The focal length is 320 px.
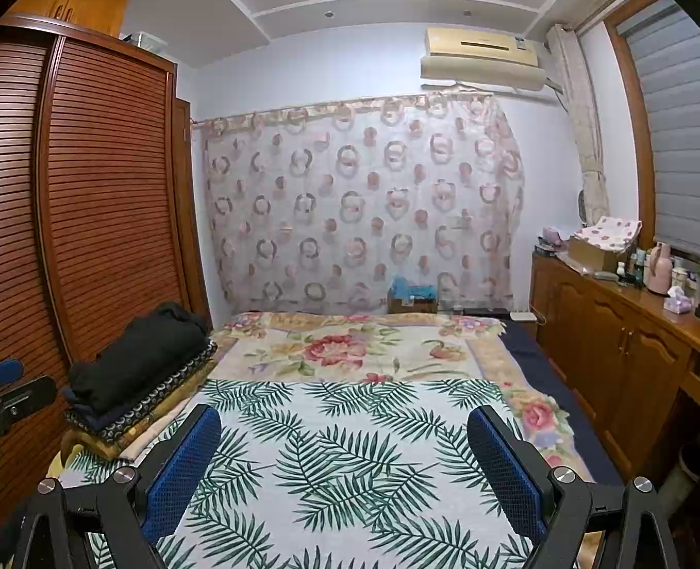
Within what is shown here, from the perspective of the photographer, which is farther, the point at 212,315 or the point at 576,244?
the point at 212,315

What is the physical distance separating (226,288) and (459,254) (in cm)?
170.6

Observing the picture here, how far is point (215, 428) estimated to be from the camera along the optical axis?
0.105 m

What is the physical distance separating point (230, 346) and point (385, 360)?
64.4 cm

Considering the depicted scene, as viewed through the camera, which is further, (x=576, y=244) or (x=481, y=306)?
(x=481, y=306)

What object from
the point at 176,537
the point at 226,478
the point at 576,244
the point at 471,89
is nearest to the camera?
the point at 176,537

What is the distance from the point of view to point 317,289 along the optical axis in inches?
87.95

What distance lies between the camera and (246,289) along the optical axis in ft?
7.566

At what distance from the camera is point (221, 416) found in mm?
445

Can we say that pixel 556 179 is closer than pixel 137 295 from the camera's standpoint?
No

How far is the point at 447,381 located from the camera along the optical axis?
0.516 m

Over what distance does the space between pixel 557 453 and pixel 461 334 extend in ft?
2.496

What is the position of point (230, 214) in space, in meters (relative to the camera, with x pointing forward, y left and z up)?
(2.182, 0.859, 0.523)

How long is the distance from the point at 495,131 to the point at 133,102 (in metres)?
2.035

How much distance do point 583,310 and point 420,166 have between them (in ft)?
4.285

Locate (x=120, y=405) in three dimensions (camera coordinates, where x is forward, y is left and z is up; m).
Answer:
(0.355, 0.337, -0.167)

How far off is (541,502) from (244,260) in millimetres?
2355

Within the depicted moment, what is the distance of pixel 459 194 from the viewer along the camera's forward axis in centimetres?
194.9

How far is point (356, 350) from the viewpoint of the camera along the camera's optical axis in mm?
1223

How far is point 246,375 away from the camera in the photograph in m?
1.056

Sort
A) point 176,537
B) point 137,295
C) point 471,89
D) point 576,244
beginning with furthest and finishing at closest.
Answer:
point 471,89 → point 576,244 → point 137,295 → point 176,537

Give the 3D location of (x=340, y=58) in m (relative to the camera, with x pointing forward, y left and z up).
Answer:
(1.841, 0.053, 1.601)

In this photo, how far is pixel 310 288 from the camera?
2.237 meters
